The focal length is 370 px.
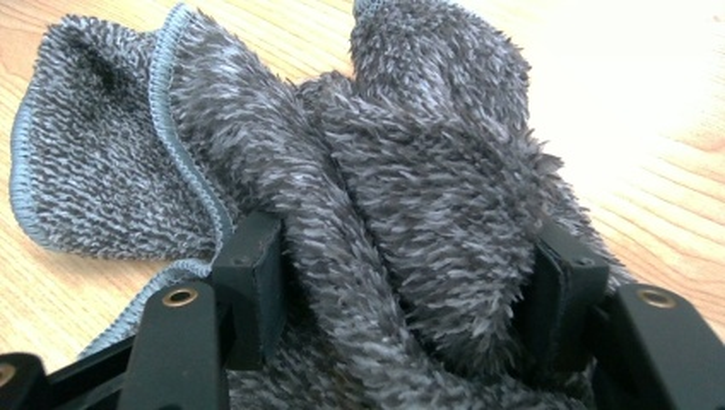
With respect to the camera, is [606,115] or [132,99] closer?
[132,99]

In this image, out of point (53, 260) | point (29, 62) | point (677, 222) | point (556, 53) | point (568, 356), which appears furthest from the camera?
point (556, 53)

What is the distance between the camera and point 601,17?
0.617 ft

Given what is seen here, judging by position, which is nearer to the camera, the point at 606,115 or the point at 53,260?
the point at 53,260

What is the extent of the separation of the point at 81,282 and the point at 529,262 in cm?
11.5

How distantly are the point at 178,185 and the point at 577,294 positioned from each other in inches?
3.79

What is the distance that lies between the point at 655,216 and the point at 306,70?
0.14 m

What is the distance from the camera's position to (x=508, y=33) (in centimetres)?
17.5

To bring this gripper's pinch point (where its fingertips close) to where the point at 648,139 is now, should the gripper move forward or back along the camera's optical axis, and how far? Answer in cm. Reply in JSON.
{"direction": "forward", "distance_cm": 3.2}

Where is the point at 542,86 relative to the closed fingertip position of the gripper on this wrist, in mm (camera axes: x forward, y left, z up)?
(45, -69, 59)

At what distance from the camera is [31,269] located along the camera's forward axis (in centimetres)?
10.3

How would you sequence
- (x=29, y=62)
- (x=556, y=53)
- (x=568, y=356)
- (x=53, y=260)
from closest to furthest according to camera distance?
(x=568, y=356)
(x=53, y=260)
(x=29, y=62)
(x=556, y=53)

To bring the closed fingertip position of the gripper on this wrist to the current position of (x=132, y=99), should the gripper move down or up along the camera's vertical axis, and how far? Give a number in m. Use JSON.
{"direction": "up", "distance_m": 0.039}

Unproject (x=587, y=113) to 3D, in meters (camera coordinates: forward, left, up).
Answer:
(0.150, -0.092, 0.038)

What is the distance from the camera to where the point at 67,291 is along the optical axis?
0.10m

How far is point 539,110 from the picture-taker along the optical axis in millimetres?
149

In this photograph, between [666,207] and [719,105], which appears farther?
[719,105]

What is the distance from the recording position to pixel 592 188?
130mm

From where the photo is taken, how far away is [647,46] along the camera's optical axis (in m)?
0.18

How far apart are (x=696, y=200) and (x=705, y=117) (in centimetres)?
4.8

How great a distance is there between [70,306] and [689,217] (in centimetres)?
19.4

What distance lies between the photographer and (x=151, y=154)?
0.10 metres

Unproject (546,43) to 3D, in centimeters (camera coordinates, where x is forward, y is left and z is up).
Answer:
(17.4, -8.7, 7.7)

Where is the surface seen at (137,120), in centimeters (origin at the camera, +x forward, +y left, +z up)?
(10.6, 6.4, 2.5)

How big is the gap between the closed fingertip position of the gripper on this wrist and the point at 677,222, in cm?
10.0

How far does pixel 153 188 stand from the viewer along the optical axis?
3.88 inches

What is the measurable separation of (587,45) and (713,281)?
117 mm
